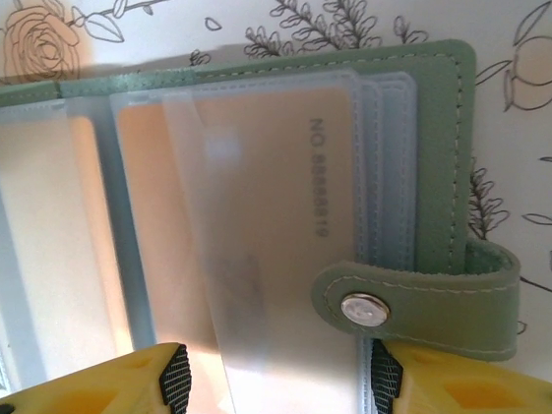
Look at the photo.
farther item, the card holder at x=445, y=154 vs the point at x=41, y=121	The point at x=41, y=121
depth at the credit cards at x=282, y=164	8.0 centimetres
straight-line distance the card holder at x=445, y=154 to the strap at x=415, y=306	3.0 centimetres
dist the credit cards at x=282, y=164 to the point at x=110, y=259	5.5 centimetres
distance the point at x=176, y=85 to the point at x=41, y=121	3.9 centimetres
the strap at x=415, y=306 observed depth	7.3 centimetres
farther item, the point at x=487, y=116 vs the point at x=110, y=259	The point at x=110, y=259
